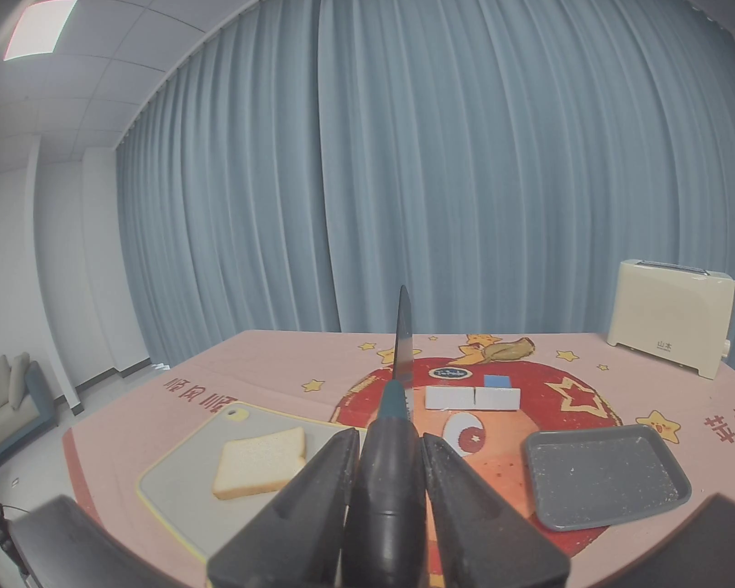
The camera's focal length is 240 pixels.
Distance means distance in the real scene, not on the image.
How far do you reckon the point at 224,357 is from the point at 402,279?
I get 76.5 cm.
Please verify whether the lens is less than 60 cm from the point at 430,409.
Yes.
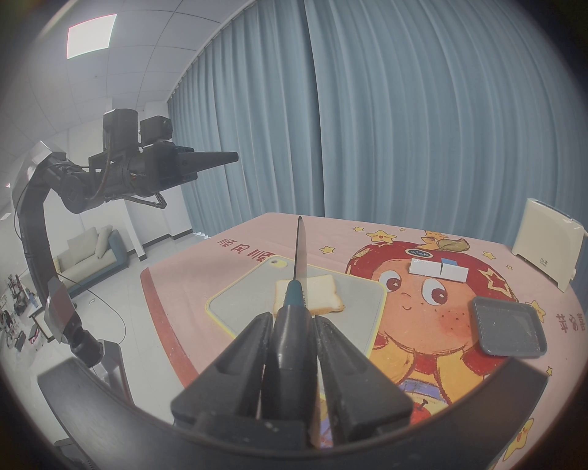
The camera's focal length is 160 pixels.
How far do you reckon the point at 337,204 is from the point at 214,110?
I get 172.2 cm.
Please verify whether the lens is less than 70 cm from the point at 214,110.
No.
